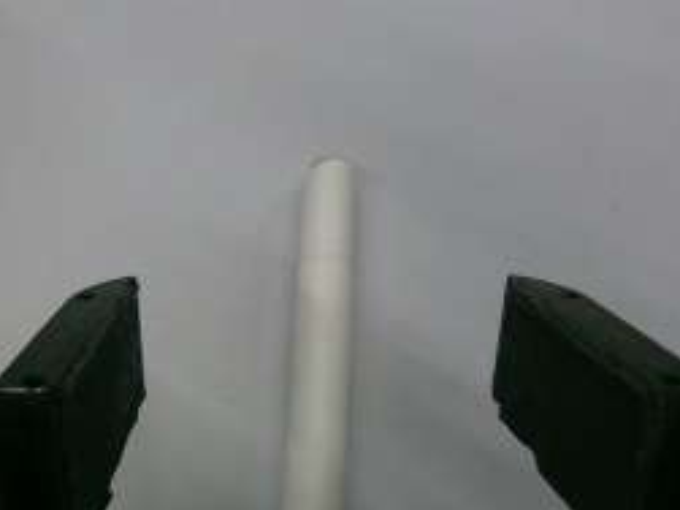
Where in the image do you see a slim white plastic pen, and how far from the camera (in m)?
(318, 359), 0.132 m

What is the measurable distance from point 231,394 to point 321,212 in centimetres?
4.9

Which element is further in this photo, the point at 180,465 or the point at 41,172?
the point at 41,172

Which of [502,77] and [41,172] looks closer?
[41,172]

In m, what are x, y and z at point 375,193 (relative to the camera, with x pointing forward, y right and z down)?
(0.160, 0.009, -0.016)

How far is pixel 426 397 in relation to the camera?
138mm

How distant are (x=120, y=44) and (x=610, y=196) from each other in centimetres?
14.8

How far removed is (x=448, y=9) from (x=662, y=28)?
0.208 feet

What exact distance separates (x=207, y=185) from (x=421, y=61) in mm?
75

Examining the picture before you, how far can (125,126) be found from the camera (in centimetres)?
16.5

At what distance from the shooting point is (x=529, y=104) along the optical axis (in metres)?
0.176

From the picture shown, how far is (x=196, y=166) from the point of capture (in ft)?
0.526

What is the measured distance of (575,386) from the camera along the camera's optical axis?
81 millimetres

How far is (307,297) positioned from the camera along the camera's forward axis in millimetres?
139

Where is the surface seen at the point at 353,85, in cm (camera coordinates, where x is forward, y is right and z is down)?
(17.6, 0.3, -4.9)

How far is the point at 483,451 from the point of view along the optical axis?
0.438 ft

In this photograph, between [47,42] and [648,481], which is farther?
[47,42]

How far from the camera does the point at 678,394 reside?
0.226 ft
